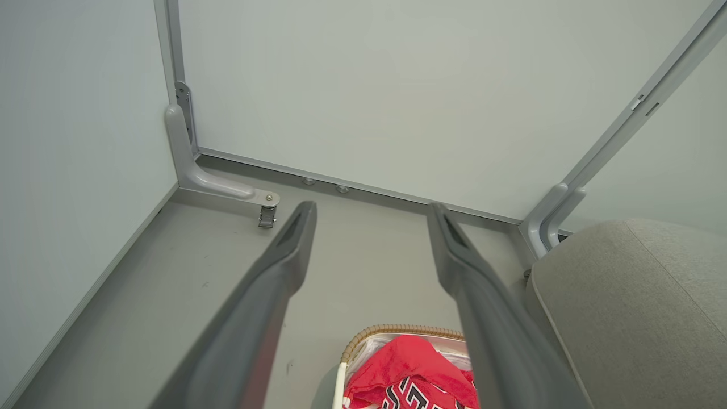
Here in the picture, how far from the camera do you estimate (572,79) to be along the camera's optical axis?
0.577 m

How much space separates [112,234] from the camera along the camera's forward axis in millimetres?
426

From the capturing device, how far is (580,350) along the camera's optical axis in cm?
48.6

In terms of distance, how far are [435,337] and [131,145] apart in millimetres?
583

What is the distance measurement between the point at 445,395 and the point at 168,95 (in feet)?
2.219

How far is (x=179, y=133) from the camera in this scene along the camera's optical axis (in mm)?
537

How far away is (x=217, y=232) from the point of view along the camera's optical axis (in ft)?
2.118

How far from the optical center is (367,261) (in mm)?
704

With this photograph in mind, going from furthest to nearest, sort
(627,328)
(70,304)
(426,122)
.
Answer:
1. (426,122)
2. (627,328)
3. (70,304)

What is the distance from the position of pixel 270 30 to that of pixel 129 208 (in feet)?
1.379

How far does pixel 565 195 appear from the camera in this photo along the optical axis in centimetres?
77.4

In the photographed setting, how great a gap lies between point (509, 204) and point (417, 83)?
46.3cm

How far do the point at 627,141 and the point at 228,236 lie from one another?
100.9 centimetres

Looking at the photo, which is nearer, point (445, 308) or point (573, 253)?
point (573, 253)

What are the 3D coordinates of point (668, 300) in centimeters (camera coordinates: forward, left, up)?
(39.2, -45.9, -12.7)

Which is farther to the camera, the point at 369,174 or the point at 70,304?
the point at 369,174

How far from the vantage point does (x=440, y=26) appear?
1.702ft

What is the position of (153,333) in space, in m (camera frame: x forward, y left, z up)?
(0.464, 0.368, -0.202)

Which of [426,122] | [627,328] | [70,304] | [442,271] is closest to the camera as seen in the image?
[442,271]

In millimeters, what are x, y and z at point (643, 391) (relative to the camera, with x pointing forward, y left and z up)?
(380, -412, -259)

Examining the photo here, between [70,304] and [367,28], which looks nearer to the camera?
[70,304]

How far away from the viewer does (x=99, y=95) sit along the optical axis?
340 millimetres

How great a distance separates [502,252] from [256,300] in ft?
2.996
